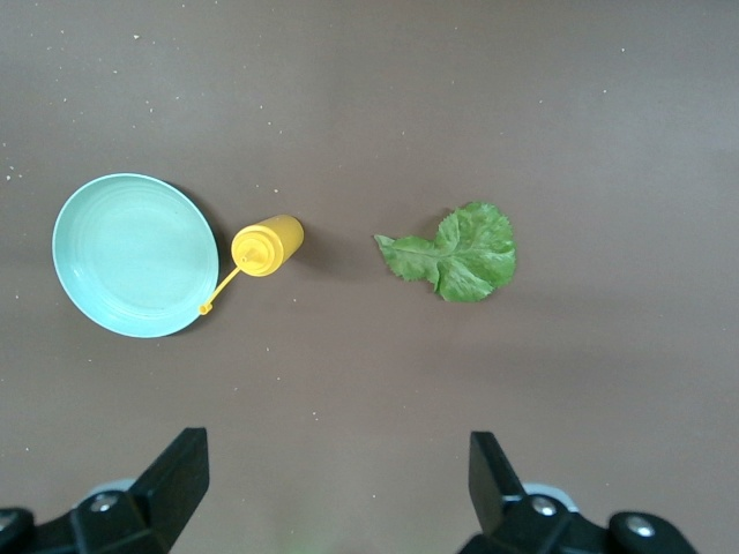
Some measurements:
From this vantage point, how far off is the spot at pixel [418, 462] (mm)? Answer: The camera is 611 millimetres from the spot at pixel [418, 462].
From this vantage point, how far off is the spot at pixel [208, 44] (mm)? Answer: Approximately 496 millimetres.
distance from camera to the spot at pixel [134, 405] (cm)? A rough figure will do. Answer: Somewhere near 60 centimetres.
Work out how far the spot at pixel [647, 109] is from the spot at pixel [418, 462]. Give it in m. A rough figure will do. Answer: Just about 0.52 metres.
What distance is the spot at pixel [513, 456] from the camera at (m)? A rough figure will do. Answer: Close to 0.61 metres.
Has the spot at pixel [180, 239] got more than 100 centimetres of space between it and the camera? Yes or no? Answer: No
